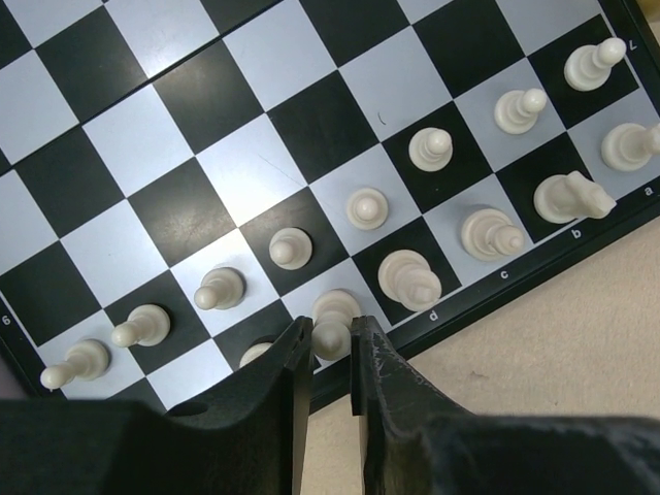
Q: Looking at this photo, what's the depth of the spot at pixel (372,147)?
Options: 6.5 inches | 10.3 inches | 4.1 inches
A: 6.5 inches
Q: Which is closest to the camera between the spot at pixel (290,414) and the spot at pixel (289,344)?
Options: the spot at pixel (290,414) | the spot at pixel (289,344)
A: the spot at pixel (290,414)
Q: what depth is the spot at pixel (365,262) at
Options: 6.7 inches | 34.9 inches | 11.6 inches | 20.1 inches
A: 6.7 inches
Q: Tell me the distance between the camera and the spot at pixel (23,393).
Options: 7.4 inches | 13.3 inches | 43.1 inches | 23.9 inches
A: 7.4 inches
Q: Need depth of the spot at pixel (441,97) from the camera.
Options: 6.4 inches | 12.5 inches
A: 6.4 inches
